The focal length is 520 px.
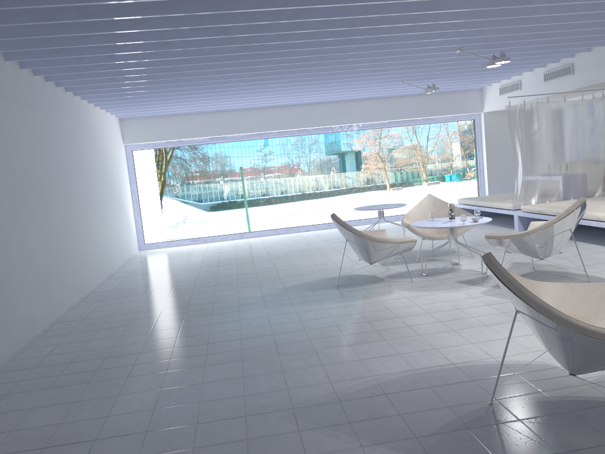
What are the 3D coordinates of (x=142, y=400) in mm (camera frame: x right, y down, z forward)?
(-928, 1007, 3044)

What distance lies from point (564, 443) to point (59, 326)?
436cm

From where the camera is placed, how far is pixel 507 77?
9.35 metres

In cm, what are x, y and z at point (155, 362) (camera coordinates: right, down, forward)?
(-103, 95, 368)

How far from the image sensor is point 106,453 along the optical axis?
97.5 inches

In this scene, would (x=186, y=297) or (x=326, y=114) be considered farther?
(x=326, y=114)

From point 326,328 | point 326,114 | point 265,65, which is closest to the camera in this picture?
point 326,328

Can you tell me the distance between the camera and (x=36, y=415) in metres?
2.98

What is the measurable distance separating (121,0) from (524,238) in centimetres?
373

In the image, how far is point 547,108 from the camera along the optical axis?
7.70 m

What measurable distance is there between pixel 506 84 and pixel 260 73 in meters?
5.13

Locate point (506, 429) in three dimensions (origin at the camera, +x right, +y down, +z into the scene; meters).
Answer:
(0.91, 0.90, 2.34)

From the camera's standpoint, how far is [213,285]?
607 centimetres

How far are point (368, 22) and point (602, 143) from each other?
5.01m

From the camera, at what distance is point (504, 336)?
11.5ft

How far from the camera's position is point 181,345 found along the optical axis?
399 cm

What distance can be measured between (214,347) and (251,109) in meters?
6.74

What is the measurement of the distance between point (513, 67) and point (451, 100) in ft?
7.03

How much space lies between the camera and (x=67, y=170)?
614cm

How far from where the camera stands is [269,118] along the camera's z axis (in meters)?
9.91

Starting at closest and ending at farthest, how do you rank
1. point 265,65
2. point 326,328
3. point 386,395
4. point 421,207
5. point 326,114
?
point 386,395 < point 326,328 < point 265,65 < point 421,207 < point 326,114

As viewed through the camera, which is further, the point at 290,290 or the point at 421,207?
the point at 421,207

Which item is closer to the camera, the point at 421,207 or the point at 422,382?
the point at 422,382
